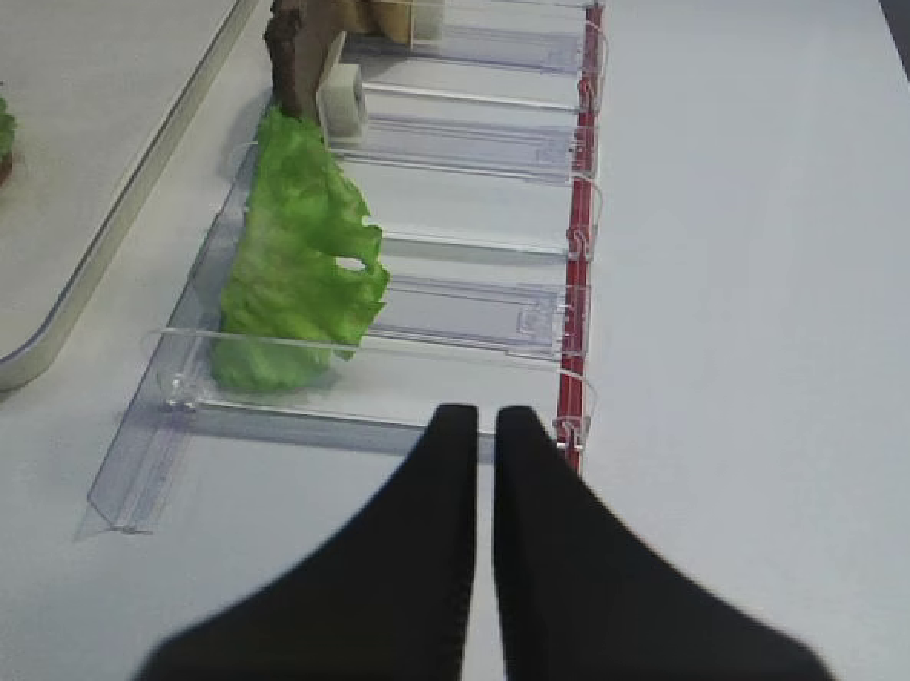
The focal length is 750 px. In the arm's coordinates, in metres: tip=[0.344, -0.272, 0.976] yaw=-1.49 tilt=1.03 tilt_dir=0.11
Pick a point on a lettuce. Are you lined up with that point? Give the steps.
Lettuce: at (287, 289)
Where the gripper would land if lowered vertically: (510, 669)
Gap right in the picture ~ -0.087 m
Gap up in the picture ~ 0.129 m
Picture right, in the arm's axes = (cos(yaw), sin(yaw)) = (cos(-1.49), sin(-1.49)) = (0.081, -0.997)
Picture up, in the arm's axes = (-sin(yaw), cos(yaw)) = (0.997, 0.081)
Move = gap right * picture right + gap up * picture up = -0.087 * (0.081, -0.997) + 0.129 * (0.997, 0.081) = (0.122, 0.097) m
New position = tip + move = (0.344, -0.272) + (0.122, 0.097) = (0.466, -0.175) m
Length of the move = sqrt(0.122**2 + 0.097**2) = 0.156 m
Lined up (within 0.02 m)? 0.156 >= 0.02, so no
